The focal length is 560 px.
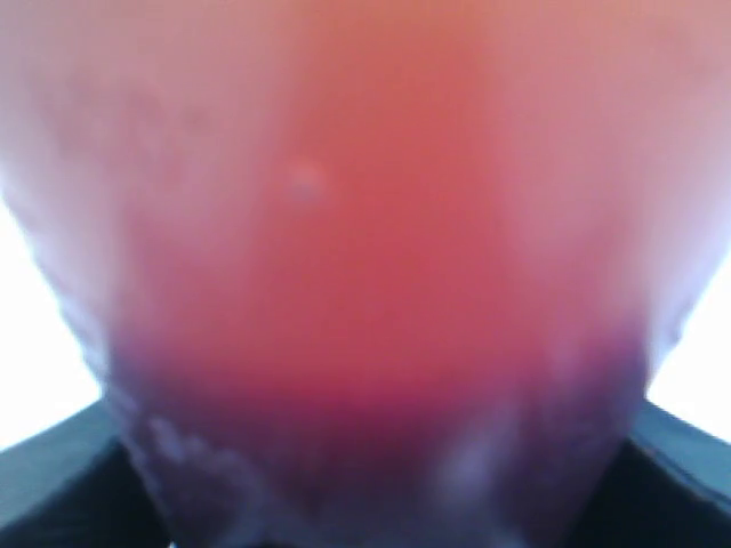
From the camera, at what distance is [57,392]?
0.141m

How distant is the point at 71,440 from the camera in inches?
2.93

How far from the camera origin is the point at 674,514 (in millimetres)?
71

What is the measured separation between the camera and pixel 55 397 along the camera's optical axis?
0.457 feet

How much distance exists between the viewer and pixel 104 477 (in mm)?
72

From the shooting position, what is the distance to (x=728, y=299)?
0.166 meters

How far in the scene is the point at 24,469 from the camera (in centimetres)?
6.7

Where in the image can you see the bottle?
(366, 252)

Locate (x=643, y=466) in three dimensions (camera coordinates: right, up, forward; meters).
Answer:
(0.037, -0.029, 0.075)

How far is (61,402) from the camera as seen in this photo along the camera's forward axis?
5.45 inches

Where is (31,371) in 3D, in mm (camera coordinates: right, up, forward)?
(-85, -31, 145)
